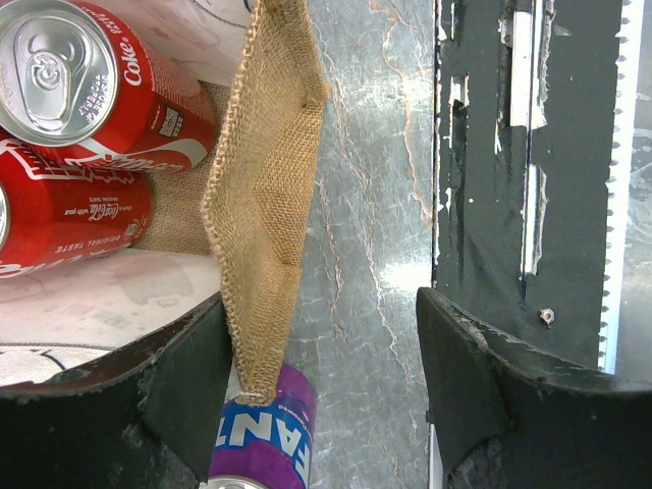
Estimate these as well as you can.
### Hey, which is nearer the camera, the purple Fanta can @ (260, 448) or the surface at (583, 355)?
That's the purple Fanta can @ (260, 448).

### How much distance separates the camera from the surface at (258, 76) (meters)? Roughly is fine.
That's 0.12 m.

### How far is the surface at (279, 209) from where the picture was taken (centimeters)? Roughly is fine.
20 cm, roughly.

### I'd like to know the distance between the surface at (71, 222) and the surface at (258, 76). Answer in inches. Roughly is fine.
Somewhere around 5 in.

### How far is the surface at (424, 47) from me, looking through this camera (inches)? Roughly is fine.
Estimated at 10 in.

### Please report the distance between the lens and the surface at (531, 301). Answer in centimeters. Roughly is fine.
Depth: 27 cm.

